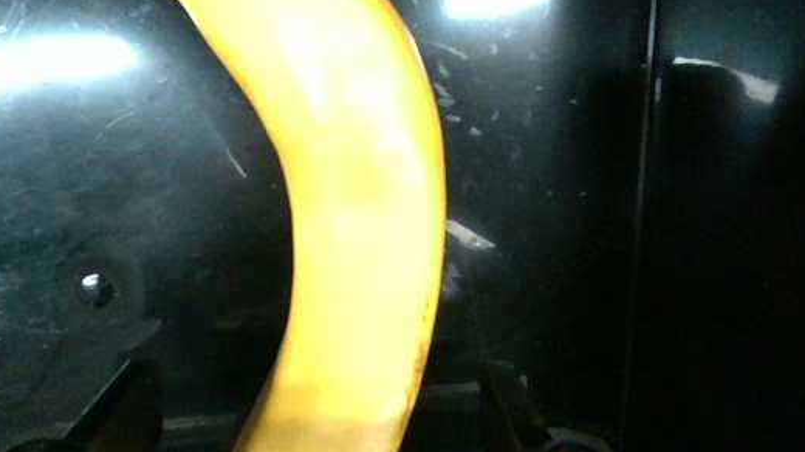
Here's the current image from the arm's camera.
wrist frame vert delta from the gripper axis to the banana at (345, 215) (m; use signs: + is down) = -0.057
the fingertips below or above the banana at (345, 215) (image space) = below
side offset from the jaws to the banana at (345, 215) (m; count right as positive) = 0.008
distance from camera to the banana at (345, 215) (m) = 0.121
